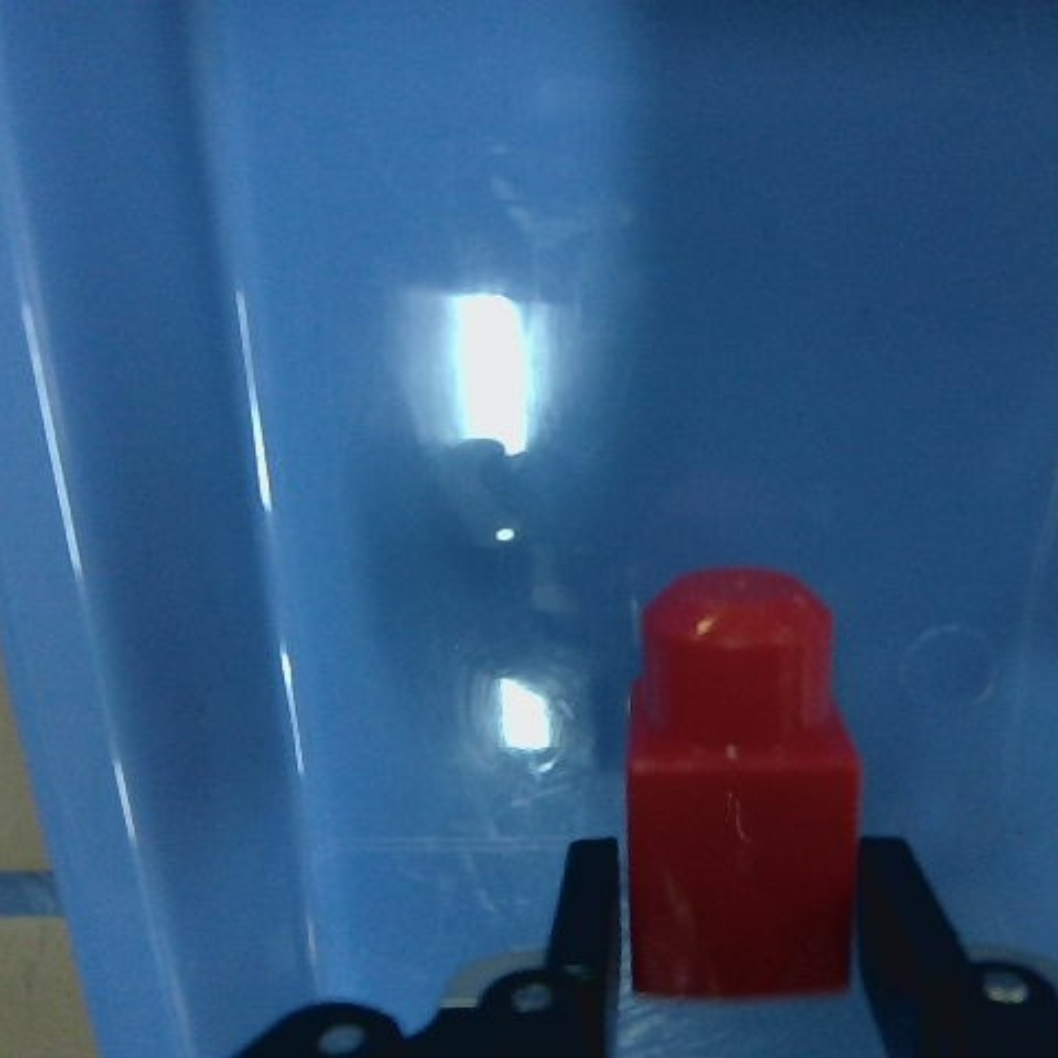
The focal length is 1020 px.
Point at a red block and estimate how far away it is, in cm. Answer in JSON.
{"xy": [743, 761], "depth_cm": 13.8}
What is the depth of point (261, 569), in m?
0.16
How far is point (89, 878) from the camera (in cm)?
14.5
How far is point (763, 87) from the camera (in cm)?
13.7
